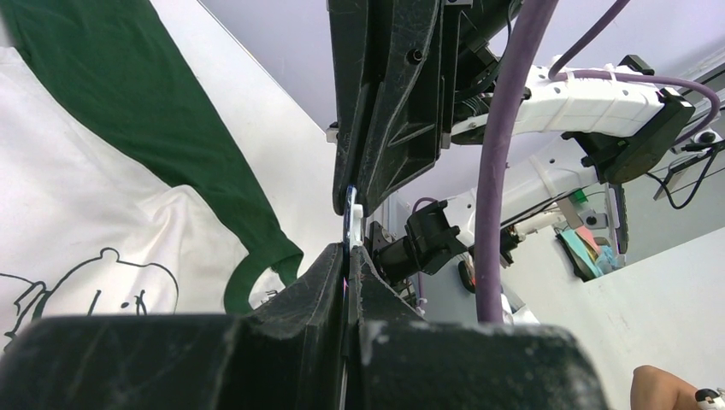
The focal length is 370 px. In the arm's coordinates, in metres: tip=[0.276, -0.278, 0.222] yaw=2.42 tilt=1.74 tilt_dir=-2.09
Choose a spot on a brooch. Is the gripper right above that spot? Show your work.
Brooch: at (351, 212)
Spot straight below the gripper: (105, 409)
Error right in the picture ≈ -0.007 m, ignoring height (the point only appears right of the landing spot because of the viewpoint)
Error up in the picture ≈ 0.012 m
Picture right, in the arm's axes = (cos(yaw), sin(yaw)) = (cos(2.42), sin(2.42)) = (-0.751, 0.661)
Picture up, in the arm's axes = (-sin(yaw), cos(yaw)) = (-0.661, -0.751)
Move = error right · picture right + error up · picture up = -0.007 · (-0.751, 0.661) + 0.012 · (-0.661, -0.751) = (-0.003, -0.014) m
New position = tip + move = (0.276, -0.278) + (-0.003, -0.014) = (0.273, -0.292) m
Length of the move = √((-0.003)² + (-0.014)²) = 0.014 m
Lined up (within 0.02 m)? 0.014 < 0.02, so yes
